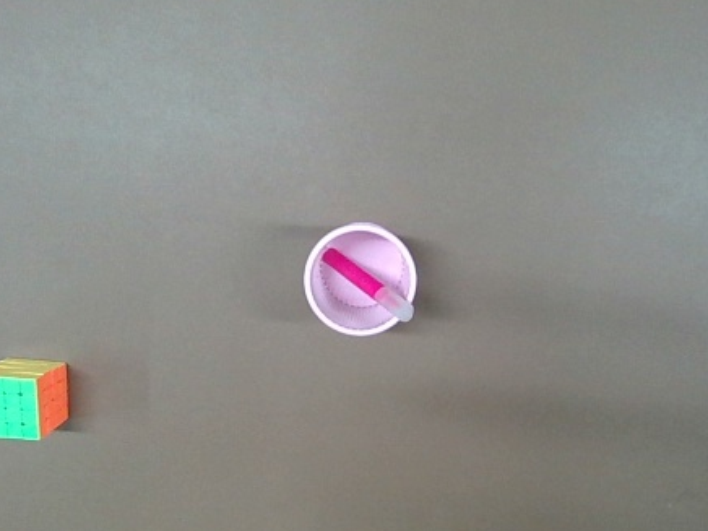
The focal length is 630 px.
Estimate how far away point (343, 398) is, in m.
0.632
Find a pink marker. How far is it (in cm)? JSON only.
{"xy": [354, 273], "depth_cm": 54.2}
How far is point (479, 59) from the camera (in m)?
0.554
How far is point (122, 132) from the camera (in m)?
0.567
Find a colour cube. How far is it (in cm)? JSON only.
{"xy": [18, 393], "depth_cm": 56.6}
